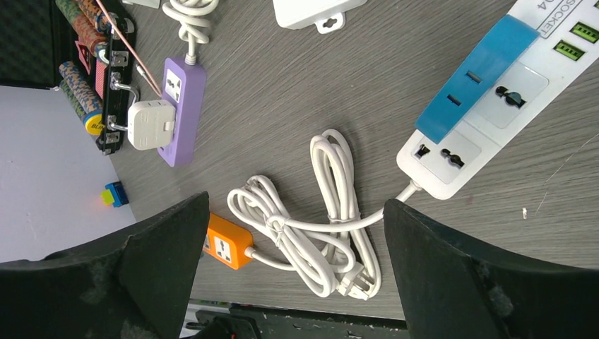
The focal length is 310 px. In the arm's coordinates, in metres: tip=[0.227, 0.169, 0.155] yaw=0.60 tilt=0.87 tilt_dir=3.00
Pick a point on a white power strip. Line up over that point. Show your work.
White power strip: pixel (543, 70)
Going straight down, the gripper lands at: (395, 156)
Offset right in the picture: about 0.077 m
Offset up in the picture: about 0.063 m
Picture right, in the arm's axes = (cos(yaw), sin(yaw)) = (cos(0.60), sin(0.60)) = (0.825, 0.565)
Picture up, in the arm's axes = (-sin(yaw), cos(yaw)) = (-0.565, 0.825)
Move = offset right * picture right + offset up * picture up = 0.077 * (0.825, 0.565) + 0.063 * (-0.565, 0.825) = (0.028, 0.095) m
Target = tip + move = (0.227, 0.169) + (0.028, 0.095) = (0.255, 0.264) m
Length of the move = sqrt(0.028^2 + 0.095^2) = 0.099 m
Already lined up (within 0.02 m)? 0.099 >= 0.02, so no
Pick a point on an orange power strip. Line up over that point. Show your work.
Orange power strip: pixel (227, 241)
Going straight down, the gripper lands at: (395, 156)
Offset right in the picture: about -0.222 m
Offset up in the picture: about -0.165 m
Picture right, in the arm's axes = (cos(yaw), sin(yaw)) = (cos(0.60), sin(0.60)) = (0.825, 0.565)
Picture up, in the arm's axes = (-sin(yaw), cos(yaw)) = (-0.565, 0.825)
Move = offset right * picture right + offset up * picture up = -0.222 * (0.825, 0.565) + (-0.165) * (-0.565, 0.825) = (-0.090, -0.262) m
Target = tip + move = (0.227, 0.169) + (-0.090, -0.262) = (0.137, -0.093) m
Length of the move = sqrt((-0.090)^2 + (-0.262)^2) = 0.277 m
Already lined up (within 0.02 m)? 0.277 >= 0.02, so no
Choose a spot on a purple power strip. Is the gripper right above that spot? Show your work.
Purple power strip: pixel (184, 84)
Going straight down, the gripper lands at: (395, 156)
Offset right in the picture: about -0.279 m
Offset up in the picture: about 0.041 m
Picture right, in the arm's axes = (cos(yaw), sin(yaw)) = (cos(0.60), sin(0.60)) = (0.825, 0.565)
Picture up, in the arm's axes = (-sin(yaw), cos(yaw)) = (-0.565, 0.825)
Move = offset right * picture right + offset up * picture up = -0.279 * (0.825, 0.565) + 0.041 * (-0.565, 0.825) = (-0.253, -0.124) m
Target = tip + move = (0.227, 0.169) + (-0.253, -0.124) = (-0.026, 0.045) m
Length of the move = sqrt((-0.253)^2 + (-0.124)^2) = 0.282 m
Lined up (within 0.02 m)? 0.282 >= 0.02, so no
